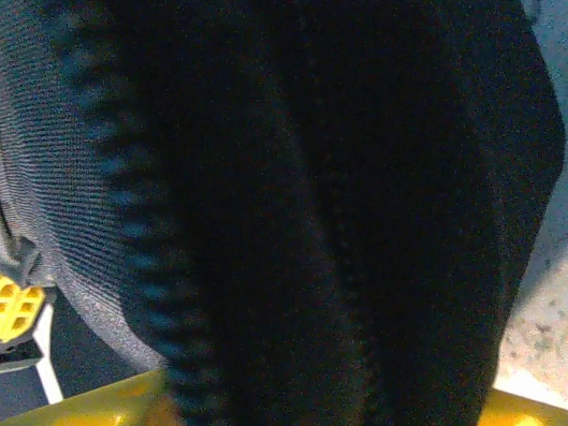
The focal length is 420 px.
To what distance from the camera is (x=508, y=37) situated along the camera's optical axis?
72 mm

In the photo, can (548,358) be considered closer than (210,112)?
No

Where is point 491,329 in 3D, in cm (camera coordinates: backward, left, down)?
(-5.9, -2.9, 1.7)

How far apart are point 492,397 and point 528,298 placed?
0.026 metres

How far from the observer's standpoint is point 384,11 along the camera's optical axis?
58mm

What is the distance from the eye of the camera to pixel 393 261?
0.189 ft

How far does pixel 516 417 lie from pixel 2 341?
11.93 inches

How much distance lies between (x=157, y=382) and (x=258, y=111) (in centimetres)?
5.9

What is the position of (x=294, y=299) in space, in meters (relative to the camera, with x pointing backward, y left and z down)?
(-0.050, -0.001, 0.011)

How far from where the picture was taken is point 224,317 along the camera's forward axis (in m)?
0.046

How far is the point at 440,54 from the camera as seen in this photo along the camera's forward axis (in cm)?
5.9

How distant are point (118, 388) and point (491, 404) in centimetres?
6.7

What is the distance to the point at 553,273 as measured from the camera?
8.2 centimetres

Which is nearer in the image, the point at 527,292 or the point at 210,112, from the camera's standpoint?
the point at 210,112

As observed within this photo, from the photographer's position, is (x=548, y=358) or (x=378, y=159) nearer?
(x=378, y=159)

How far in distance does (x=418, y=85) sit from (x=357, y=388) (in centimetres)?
4.2

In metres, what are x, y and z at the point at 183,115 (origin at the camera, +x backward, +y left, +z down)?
(-0.045, 0.011, -0.010)

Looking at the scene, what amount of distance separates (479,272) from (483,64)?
3.4 cm

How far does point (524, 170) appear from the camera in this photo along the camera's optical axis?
0.071 metres

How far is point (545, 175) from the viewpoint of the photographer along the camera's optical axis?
0.248 ft

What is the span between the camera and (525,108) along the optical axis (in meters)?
0.072
